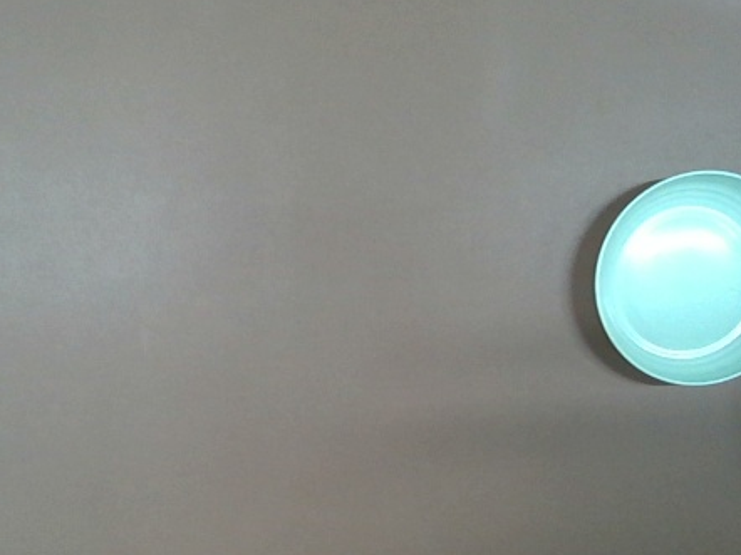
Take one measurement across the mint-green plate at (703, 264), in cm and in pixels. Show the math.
True size ≈ 19.9 cm
Opposite edges: (701, 171), (701, 384)
Size in pixels = 384 - 171 = 213 px
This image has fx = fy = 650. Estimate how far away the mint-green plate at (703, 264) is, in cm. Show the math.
Distance from the camera = focal length * true size / size in pixels = 650 * 19.9 / 213 = 60.7 cm
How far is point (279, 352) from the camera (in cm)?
63.2
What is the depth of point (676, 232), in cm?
61.4
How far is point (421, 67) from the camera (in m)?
0.604
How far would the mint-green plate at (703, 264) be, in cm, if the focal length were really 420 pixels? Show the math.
Distance from the camera = focal length * true size / size in pixels = 420 * 19.9 / 213 = 39.2 cm
